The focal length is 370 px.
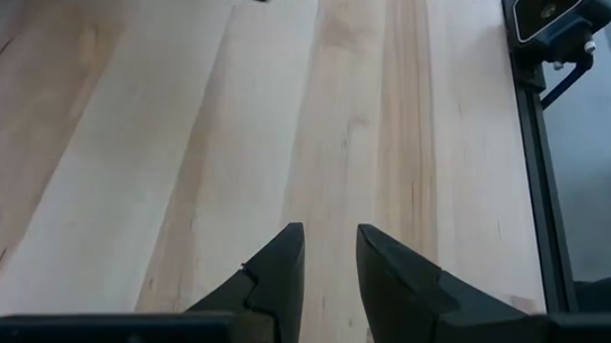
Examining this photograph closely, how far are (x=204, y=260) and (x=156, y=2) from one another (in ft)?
0.432

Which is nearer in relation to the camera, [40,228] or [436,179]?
[40,228]

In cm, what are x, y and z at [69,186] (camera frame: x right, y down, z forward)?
(-9.1, 0.6, 13.8)

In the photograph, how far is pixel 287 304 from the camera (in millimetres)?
68

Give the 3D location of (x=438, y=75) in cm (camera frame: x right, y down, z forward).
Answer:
(8.1, -5.9, 22.6)

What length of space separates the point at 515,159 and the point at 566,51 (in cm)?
7.7

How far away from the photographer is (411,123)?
0.204 meters

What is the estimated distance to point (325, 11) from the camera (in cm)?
21.8

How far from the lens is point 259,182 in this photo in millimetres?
164

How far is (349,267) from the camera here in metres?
0.161

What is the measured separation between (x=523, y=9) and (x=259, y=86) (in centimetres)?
19.1

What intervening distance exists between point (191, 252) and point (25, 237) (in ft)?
0.189

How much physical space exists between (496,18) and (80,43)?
26.5 cm

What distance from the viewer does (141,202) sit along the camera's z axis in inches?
5.67

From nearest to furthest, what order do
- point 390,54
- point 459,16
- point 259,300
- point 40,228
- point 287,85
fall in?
point 259,300 < point 40,228 < point 287,85 < point 390,54 < point 459,16

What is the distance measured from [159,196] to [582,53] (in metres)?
0.252

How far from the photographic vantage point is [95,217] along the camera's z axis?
0.448 feet

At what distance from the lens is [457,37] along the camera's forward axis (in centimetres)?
24.5

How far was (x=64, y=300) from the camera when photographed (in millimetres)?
123

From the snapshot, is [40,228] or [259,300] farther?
[40,228]

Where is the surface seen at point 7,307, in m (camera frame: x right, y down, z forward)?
(-0.099, 0.045, 0.117)

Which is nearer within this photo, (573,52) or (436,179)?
(436,179)

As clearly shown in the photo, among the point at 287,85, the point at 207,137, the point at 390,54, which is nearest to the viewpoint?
the point at 207,137
